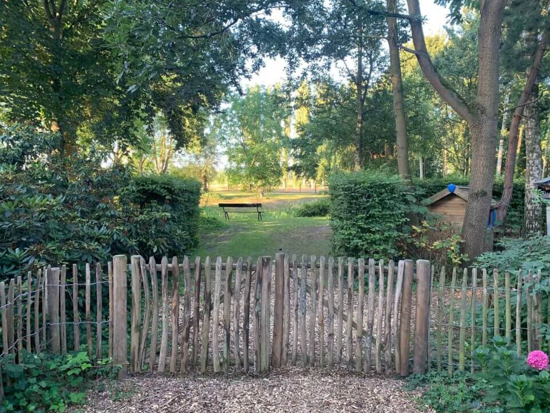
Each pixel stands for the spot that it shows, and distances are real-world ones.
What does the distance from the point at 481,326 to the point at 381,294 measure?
43.8 inches

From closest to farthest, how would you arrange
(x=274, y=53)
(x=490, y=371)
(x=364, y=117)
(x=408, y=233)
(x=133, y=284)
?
(x=490, y=371), (x=133, y=284), (x=408, y=233), (x=274, y=53), (x=364, y=117)

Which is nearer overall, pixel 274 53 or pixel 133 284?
pixel 133 284

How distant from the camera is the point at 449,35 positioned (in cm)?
2689

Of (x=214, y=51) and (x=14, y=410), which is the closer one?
(x=14, y=410)

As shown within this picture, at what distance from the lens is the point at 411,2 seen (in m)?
9.09

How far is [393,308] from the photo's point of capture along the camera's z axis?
409 cm

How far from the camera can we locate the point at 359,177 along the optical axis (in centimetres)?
822

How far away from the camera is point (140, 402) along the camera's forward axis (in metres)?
3.14

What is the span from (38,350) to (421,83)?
22.4 meters

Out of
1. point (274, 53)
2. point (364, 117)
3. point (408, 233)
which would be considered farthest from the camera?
point (364, 117)

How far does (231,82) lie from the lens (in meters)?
10.4

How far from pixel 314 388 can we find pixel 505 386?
5.50 feet

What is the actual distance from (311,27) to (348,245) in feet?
22.5

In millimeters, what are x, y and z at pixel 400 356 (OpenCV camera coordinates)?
(1379, 1650, 3714)

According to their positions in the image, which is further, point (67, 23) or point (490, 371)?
point (67, 23)

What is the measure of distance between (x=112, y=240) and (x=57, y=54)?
832 cm

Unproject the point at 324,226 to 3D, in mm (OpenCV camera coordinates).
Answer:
(2134, 855, 14617)

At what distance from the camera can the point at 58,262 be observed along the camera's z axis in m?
4.03

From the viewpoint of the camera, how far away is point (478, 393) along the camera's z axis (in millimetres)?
3182

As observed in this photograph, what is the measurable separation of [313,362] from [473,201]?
6611 mm

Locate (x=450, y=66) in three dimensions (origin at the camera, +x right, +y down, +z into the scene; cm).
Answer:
(1096, -871, 2117)

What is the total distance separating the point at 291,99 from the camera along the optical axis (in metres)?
18.0
